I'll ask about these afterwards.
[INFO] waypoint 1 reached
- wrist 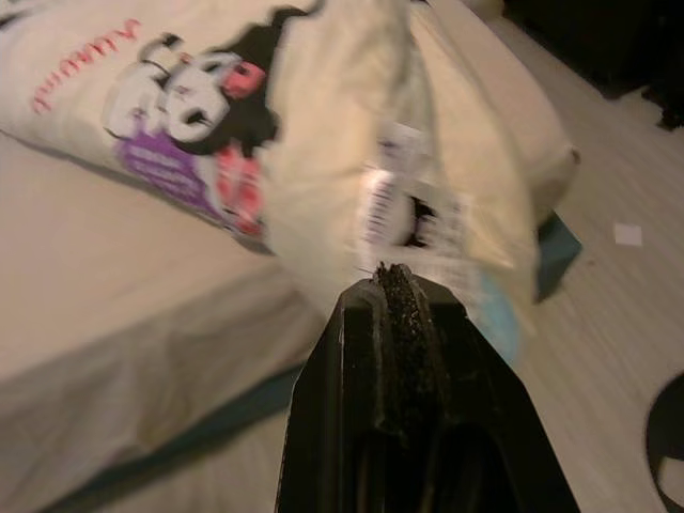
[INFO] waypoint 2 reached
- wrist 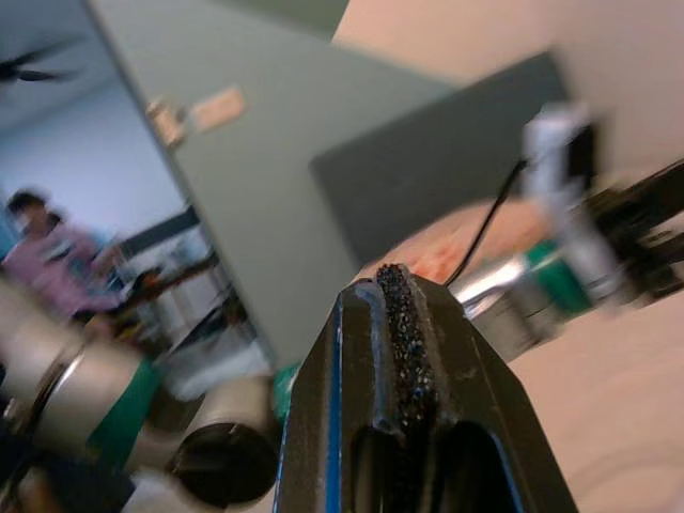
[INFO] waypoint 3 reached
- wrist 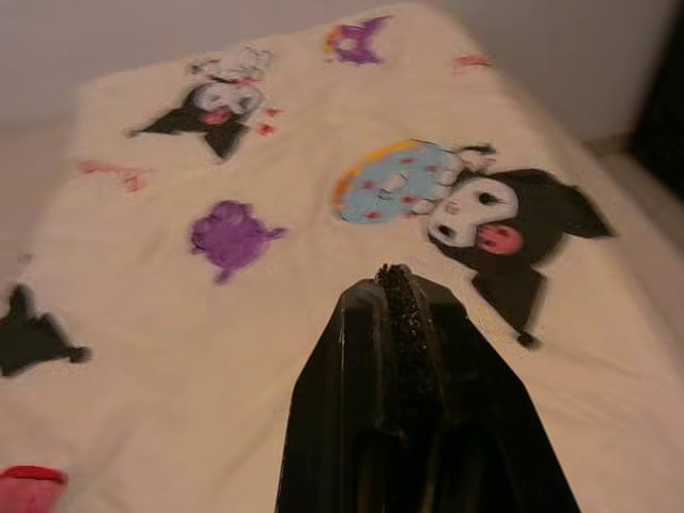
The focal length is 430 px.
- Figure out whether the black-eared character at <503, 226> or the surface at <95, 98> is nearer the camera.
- The black-eared character at <503, 226>.
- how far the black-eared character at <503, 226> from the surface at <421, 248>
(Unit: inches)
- 3.3 inches.
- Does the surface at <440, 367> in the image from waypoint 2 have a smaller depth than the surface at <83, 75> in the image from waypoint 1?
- Yep.
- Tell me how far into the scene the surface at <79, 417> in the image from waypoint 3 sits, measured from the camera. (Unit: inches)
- 15.2 inches.
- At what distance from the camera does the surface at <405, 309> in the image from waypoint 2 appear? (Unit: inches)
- 3.0 inches.
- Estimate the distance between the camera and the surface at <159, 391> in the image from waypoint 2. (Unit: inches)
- 11.6 inches.
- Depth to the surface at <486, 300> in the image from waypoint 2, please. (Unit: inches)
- 10.5 inches.
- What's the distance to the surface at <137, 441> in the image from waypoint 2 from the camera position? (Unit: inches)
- 10.7 inches.
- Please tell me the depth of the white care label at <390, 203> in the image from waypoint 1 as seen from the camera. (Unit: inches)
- 11.6 inches.
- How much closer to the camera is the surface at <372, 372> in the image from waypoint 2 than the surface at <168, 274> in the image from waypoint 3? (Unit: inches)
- 16.3 inches.
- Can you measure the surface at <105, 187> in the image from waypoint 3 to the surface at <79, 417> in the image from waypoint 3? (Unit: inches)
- 13.0 inches.
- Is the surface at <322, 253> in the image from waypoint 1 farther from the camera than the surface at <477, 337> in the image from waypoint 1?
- Yep.
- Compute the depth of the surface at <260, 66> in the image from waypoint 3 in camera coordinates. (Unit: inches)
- 28.1 inches.
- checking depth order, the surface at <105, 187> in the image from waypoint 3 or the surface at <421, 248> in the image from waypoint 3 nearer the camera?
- The surface at <421, 248> in the image from waypoint 3.
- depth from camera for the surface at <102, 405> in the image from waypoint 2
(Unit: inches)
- 10.4 inches.
